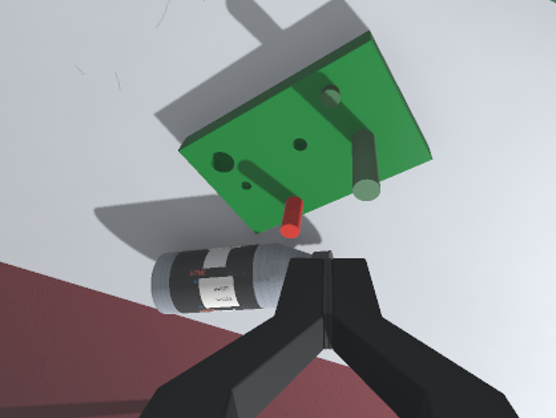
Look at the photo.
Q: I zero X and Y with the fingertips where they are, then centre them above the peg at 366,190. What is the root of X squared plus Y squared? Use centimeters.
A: about 4.2 cm
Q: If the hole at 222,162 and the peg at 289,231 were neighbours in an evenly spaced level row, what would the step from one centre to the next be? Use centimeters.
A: about 5.5 cm
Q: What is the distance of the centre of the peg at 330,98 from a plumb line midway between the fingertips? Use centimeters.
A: about 1.1 cm
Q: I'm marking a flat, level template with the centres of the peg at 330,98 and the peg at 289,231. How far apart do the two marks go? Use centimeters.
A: about 8.3 cm
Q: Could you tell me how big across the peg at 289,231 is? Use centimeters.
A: about 1.2 cm
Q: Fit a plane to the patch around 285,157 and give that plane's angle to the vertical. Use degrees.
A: about 90°
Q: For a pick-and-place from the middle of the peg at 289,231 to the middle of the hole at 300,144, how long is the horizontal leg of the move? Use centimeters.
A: about 4.7 cm
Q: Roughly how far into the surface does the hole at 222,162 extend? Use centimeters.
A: about 1.1 cm
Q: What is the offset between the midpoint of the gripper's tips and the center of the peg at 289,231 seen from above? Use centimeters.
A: about 9.4 cm
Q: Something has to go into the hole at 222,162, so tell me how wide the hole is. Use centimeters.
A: about 1.6 cm
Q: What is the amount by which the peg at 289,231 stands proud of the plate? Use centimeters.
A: about 2.8 cm
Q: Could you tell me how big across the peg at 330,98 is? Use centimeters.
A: about 1.1 cm
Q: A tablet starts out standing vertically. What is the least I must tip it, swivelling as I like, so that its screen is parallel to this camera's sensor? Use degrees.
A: about 48°
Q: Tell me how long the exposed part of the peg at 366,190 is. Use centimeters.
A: about 4.9 cm
